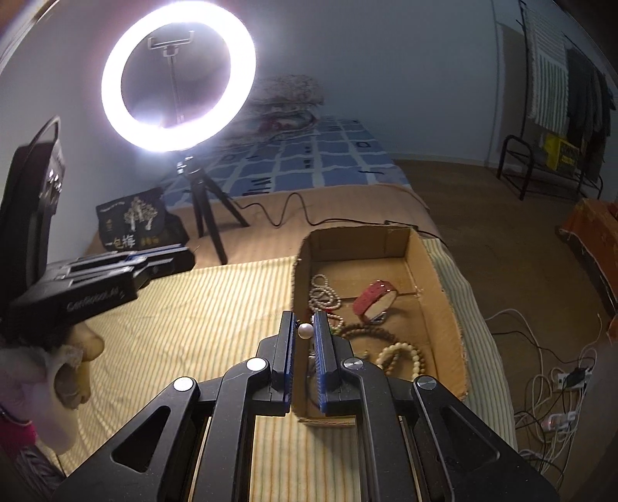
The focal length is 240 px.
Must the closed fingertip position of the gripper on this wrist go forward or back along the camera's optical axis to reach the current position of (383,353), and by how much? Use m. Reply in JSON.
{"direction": "forward", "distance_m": 0.110}

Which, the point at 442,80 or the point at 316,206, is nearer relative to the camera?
the point at 316,206

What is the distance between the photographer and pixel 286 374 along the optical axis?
0.074 metres

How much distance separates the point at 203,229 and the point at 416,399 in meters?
0.523

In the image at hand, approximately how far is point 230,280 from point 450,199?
123.1cm

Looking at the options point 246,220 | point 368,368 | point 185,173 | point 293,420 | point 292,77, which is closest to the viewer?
point 368,368

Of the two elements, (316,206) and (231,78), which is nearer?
(231,78)

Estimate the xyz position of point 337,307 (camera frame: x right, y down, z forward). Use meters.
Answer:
(0.045, 0.069, 0.314)

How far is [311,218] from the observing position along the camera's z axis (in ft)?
1.613

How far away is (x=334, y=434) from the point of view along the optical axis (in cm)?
19.9

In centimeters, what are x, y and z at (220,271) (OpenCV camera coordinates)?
(-14.7, 2.6, 40.2)

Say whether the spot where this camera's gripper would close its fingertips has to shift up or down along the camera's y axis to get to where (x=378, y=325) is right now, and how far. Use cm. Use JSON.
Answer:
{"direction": "down", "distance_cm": 5.2}

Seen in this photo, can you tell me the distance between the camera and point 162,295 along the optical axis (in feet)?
1.222

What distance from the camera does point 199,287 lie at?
1.240 feet

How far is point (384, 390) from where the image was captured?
6.0cm

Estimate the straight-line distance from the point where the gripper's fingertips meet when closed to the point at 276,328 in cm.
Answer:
19.3

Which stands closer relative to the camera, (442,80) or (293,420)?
(293,420)

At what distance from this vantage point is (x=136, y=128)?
0.896ft

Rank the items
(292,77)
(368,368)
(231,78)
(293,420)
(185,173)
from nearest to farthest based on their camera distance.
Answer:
(368,368), (293,420), (231,78), (185,173), (292,77)

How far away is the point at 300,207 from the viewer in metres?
0.531

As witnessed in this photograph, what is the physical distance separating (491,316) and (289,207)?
717 mm

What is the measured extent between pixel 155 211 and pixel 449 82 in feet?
6.037

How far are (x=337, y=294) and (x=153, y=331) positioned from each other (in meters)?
0.299

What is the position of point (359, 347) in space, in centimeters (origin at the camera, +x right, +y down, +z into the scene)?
(6.8, 11.0, 26.9)

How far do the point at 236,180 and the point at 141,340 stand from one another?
22.96 inches

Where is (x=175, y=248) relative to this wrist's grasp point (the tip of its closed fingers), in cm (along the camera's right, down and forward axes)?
(-10.2, -4.3, 3.9)

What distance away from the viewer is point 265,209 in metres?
0.546
